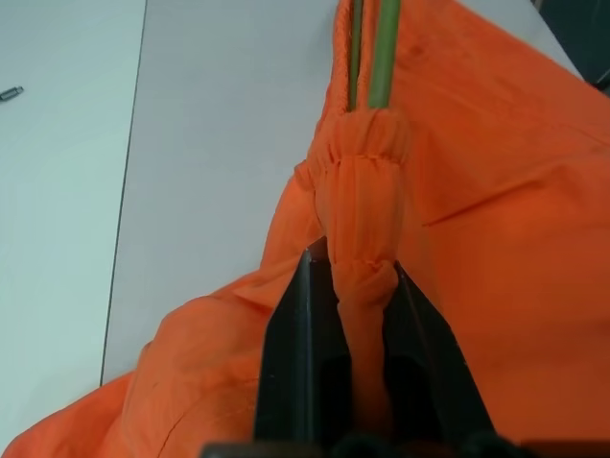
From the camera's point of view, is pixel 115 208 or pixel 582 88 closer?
pixel 582 88

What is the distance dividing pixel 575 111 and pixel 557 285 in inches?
4.35

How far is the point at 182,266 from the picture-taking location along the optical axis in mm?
283

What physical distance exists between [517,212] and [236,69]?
0.28 metres

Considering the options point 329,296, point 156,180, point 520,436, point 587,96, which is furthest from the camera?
point 156,180

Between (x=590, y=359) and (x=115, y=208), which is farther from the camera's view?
(x=115, y=208)

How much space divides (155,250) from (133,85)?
20.6cm

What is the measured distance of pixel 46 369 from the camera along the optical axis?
0.910 ft

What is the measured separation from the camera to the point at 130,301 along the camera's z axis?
28.2cm

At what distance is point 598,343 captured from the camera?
0.17m

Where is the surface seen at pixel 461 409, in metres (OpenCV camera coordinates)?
(0.024, 0.028, 0.058)

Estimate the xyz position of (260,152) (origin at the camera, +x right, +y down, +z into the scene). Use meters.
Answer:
(-0.036, -0.063, 0.308)

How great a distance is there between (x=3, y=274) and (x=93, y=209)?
0.10 metres

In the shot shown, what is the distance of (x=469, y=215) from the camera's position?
21.2 centimetres

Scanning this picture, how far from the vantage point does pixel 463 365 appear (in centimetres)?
6.2

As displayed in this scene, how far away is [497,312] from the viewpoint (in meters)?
0.19

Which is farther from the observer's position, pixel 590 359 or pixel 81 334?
pixel 81 334

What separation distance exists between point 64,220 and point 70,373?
0.14 m

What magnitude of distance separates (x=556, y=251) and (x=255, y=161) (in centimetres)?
21.4

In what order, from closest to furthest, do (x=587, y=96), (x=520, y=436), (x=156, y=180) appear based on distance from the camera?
(x=520, y=436) < (x=587, y=96) < (x=156, y=180)

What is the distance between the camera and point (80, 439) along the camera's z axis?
0.637ft

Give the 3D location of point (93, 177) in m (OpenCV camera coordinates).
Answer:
(-0.199, -0.049, 0.355)

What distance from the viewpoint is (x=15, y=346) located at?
0.30m
